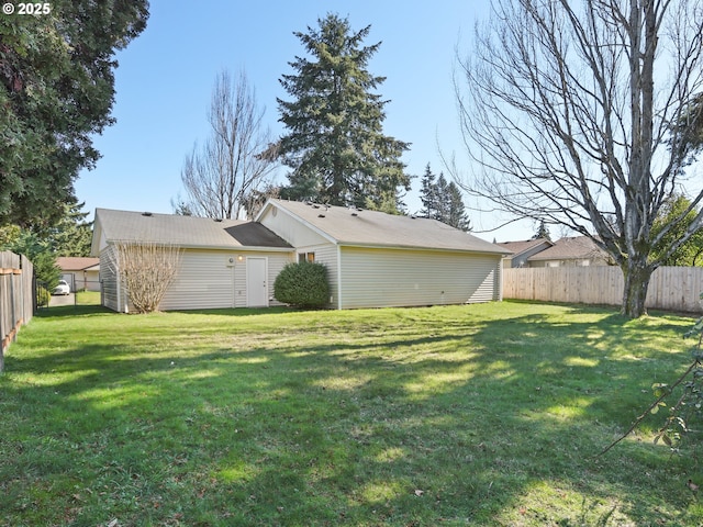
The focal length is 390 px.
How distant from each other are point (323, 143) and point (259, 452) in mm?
25709

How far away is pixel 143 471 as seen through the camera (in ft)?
8.68

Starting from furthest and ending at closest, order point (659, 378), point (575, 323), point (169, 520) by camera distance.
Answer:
point (575, 323)
point (659, 378)
point (169, 520)

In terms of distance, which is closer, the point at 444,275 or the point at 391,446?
the point at 391,446

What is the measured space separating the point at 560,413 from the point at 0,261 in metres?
7.95

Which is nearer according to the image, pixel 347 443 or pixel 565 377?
pixel 347 443

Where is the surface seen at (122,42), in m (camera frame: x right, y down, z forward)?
(-6.48, -6.26, 11.14)

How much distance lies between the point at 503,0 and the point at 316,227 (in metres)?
8.75

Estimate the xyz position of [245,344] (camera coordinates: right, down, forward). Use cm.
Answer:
(-192, 146, 711)

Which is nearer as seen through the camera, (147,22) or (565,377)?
(565,377)

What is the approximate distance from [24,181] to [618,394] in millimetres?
11019

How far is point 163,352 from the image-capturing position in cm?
616

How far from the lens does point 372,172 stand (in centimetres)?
2725

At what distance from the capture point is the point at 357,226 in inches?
629

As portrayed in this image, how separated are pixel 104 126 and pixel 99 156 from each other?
824 millimetres

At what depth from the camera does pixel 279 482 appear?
8.41 ft

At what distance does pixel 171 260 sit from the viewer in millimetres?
12914

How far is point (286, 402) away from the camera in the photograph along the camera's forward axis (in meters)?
4.00

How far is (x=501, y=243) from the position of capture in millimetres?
39875

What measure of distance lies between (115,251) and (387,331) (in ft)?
30.3

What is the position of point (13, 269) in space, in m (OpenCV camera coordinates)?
(-5.86, 0.10, 6.83)

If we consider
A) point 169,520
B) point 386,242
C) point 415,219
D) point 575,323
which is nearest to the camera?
point 169,520

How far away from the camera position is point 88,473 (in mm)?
2580
